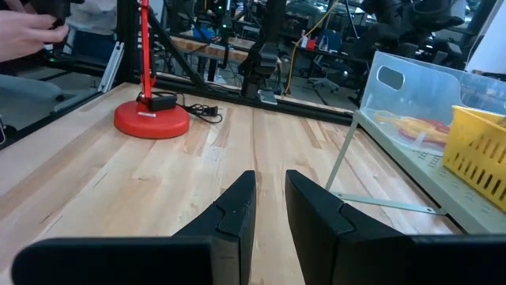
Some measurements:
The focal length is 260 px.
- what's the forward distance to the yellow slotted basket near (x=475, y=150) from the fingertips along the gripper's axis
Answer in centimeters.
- 11.9 centimeters.
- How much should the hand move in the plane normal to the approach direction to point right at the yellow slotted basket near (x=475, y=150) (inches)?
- Right by 7.6 inches, down by 1.4 inches.
